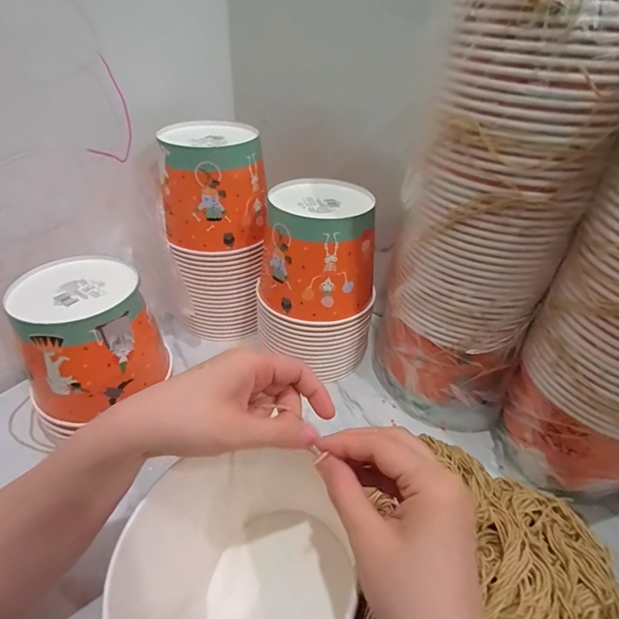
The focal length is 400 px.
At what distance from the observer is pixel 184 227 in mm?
531

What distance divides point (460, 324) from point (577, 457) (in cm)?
16.9

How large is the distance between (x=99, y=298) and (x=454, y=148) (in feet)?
1.271

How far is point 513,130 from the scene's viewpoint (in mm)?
311

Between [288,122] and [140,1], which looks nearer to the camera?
[140,1]

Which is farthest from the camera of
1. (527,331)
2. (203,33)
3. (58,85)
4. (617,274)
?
(203,33)

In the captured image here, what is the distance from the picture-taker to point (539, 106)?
0.969ft

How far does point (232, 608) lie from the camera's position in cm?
34.3

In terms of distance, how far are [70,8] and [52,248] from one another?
27.6 centimetres

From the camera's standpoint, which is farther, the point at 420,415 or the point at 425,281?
the point at 420,415

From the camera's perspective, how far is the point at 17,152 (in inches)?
18.25

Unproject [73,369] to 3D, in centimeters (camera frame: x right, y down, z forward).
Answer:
(-24.6, 6.3, 42.0)

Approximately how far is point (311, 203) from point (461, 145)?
202 mm

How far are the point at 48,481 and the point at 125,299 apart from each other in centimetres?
20.2

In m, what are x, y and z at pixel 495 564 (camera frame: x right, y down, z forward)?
(0.138, 0.188, 0.297)

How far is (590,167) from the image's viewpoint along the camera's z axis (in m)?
0.319

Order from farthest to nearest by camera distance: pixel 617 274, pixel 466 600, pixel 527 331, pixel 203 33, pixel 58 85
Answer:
pixel 203 33 → pixel 58 85 → pixel 527 331 → pixel 617 274 → pixel 466 600

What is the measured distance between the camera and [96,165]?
531 millimetres

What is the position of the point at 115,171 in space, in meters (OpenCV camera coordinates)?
(-0.266, -0.189, 0.552)

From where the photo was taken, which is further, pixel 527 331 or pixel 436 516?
pixel 527 331

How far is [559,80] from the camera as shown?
283mm

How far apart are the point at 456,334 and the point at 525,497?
6.35 inches

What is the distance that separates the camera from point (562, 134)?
0.302 m
